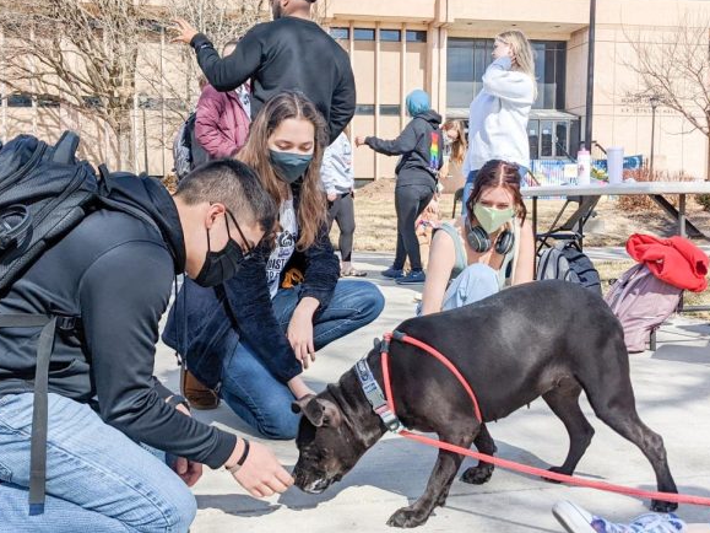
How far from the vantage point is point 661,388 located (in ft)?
15.4

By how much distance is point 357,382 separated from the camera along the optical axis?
2993 millimetres

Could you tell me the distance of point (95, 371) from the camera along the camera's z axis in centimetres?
235

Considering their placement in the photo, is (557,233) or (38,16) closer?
(557,233)

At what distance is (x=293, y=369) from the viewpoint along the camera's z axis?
3.73m

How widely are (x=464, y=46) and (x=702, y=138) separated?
38.3 ft

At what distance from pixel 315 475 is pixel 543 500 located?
2.85ft

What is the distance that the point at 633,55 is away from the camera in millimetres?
37558

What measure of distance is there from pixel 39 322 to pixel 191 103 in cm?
2618

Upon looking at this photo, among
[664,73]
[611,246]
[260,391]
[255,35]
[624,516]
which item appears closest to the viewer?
[624,516]

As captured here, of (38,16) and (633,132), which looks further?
(633,132)

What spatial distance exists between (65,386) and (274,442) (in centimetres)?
152

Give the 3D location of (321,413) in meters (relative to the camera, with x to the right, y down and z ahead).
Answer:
(-0.12, 0.51, 2.92)

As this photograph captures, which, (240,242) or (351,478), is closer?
(240,242)

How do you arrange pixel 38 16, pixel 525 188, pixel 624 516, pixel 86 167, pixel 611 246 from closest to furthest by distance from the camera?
1. pixel 86 167
2. pixel 624 516
3. pixel 525 188
4. pixel 611 246
5. pixel 38 16

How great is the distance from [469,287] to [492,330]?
2.64 ft

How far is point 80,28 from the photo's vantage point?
2570 centimetres

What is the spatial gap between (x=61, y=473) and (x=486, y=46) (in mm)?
38015

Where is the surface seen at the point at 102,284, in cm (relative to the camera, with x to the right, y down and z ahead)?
(-69, 5, 227)

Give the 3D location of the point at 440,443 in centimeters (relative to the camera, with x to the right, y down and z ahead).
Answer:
(29, 60, 283)

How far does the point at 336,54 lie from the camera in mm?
4957

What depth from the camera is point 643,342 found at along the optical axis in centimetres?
537

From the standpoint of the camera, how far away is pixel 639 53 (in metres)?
35.6
